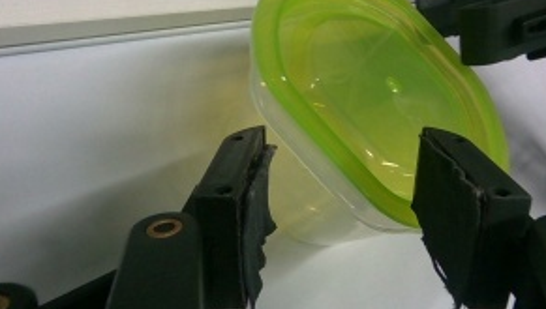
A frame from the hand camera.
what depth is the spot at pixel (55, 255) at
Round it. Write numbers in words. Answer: twelve centimetres
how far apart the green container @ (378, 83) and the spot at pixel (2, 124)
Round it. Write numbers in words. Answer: twelve centimetres
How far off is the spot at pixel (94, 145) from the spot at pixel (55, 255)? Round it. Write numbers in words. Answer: four centimetres
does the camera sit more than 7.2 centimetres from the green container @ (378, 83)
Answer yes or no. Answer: yes
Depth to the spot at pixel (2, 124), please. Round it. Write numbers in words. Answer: thirteen centimetres
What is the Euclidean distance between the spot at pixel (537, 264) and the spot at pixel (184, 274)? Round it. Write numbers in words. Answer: six centimetres
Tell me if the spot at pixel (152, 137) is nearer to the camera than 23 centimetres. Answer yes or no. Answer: yes
